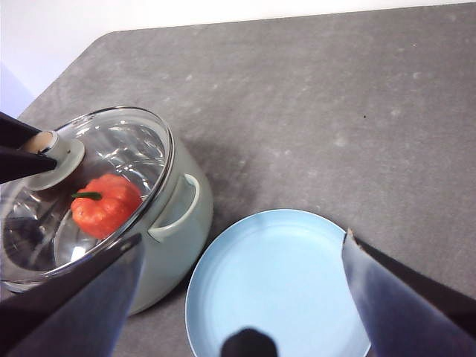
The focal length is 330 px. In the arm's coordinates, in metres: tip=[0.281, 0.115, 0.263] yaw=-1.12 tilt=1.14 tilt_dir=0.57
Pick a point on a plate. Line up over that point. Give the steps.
Plate: pixel (270, 277)
Where the gripper would land: below the image
Error right in the image ≈ -0.029 m
Error up in the image ≈ 0.106 m
Image right, in the arm's axes = (cos(yaw), sin(yaw)) = (cos(-1.12), sin(-1.12)) = (0.436, -0.900)
Image up, in the arm's axes = (-sin(yaw), cos(yaw)) = (0.900, 0.436)
Move = error right × image right + error up × image up = -0.029 × (0.436, -0.900) + 0.106 × (0.900, 0.436) = (0.083, 0.072) m
Goal = tip + move = (0.281, 0.115) + (0.083, 0.072) = (0.364, 0.187) m
Distance to move = √(0.083² + 0.072²) = 0.110 m
Lined up to begin with (within 0.02 m)? 0.110 ≥ 0.02, so no
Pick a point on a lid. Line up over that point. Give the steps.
Lid: pixel (128, 143)
Where the gripper would land: below the image
Error right in the image ≈ -0.201 m
Error up in the image ≈ 0.278 m
Image right, in the arm's axes = (cos(yaw), sin(yaw)) = (cos(-1.12), sin(-1.12)) = (0.436, -0.900)
Image up, in the arm's axes = (-sin(yaw), cos(yaw)) = (0.900, 0.436)
Move = error right × image right + error up × image up = -0.201 × (0.436, -0.900) + 0.278 × (0.900, 0.436) = (0.163, 0.302) m
Goal = tip + move = (0.281, 0.115) + (0.163, 0.302) = (0.444, 0.417) m
Distance to move = √(0.163² + 0.302²) = 0.343 m
Lined up to begin with (within 0.02 m)? 0.343 ≥ 0.02, so no
